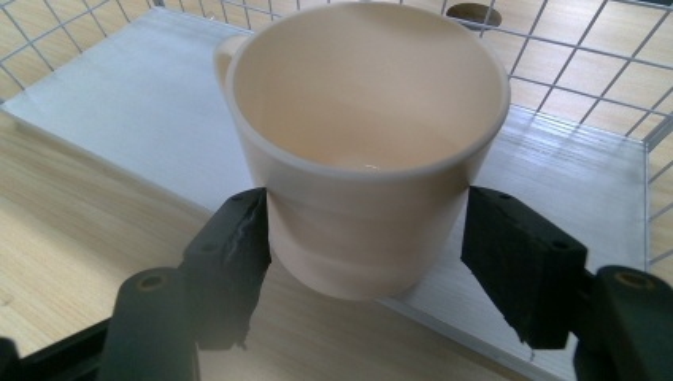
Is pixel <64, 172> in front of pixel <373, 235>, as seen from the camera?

no

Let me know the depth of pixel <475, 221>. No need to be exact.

4 inches, roughly.

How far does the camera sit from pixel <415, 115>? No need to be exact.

Close to 7 inches.

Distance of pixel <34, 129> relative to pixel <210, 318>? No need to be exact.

I'd say 10 inches.

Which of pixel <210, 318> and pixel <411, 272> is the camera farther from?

Pixel <411, 272>, I'd say.

